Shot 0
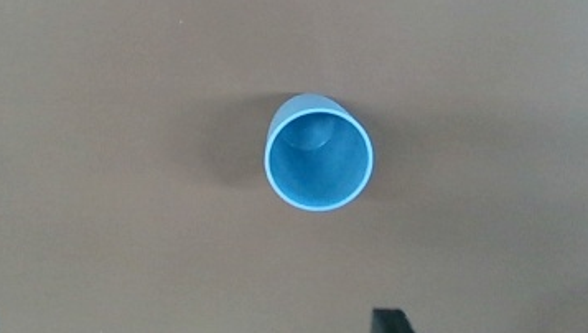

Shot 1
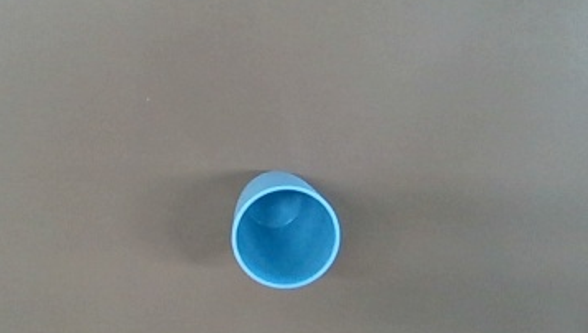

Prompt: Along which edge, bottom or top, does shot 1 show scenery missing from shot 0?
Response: top

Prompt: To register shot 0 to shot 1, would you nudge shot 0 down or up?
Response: down

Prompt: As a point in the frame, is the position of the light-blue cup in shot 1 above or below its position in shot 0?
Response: below

